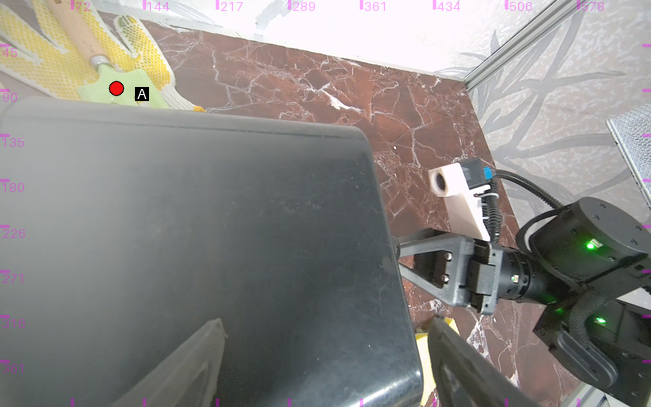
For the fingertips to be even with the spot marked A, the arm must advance 22.8 centimeters.
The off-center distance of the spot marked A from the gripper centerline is 23.9 centimeters left.
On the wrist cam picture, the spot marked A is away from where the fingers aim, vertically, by 7.9 centimeters up.
